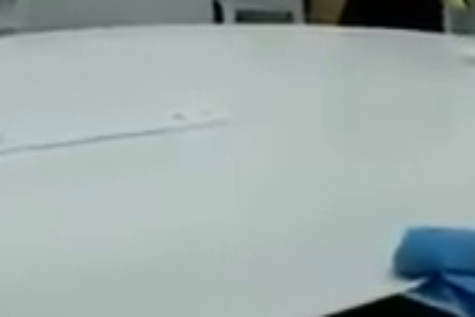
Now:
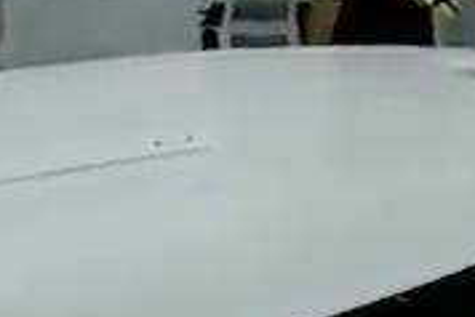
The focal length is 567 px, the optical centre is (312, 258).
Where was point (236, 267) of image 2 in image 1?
[262, 247]
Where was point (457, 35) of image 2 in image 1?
[467, 24]
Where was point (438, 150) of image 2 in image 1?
[454, 138]
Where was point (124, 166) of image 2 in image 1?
[141, 138]
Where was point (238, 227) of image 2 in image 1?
[262, 206]
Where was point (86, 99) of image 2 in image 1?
[99, 68]
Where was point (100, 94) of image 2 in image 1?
[113, 63]
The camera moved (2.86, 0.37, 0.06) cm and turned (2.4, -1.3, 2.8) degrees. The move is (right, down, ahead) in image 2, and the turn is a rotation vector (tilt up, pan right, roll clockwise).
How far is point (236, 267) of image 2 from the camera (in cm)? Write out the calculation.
In image 1: (262, 247)
Lens distortion: small
With the camera's turn undone = (262, 247) rotated by (-2.4, 1.3, -2.8) degrees = (275, 273)
Parallax in x = 275 − 236 = 39 px
Pixels from centre = 275 − 312 = -37 px
Depth = (focal length × move right − pixels from centre × move ahead) / parallax = (567 × 2.86 − (-37) × 0.06) / 39 = (1621.62 − (-2.22)) / 39 = 1623.84 / 39 = 41.6 cm
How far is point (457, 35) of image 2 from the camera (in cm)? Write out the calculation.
In image 1: (467, 24)
Lens distortion: too large to triangulate
Depth by eye ≈ 153.6 cm
